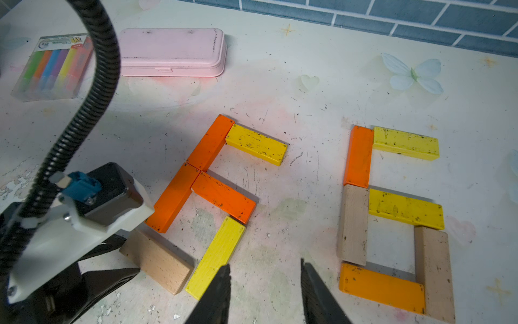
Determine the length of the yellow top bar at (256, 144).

9.2 centimetres

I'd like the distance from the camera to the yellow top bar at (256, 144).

27.4 centimetres

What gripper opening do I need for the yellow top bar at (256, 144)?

3.3 centimetres

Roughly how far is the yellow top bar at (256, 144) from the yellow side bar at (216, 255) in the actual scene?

15.0 centimetres

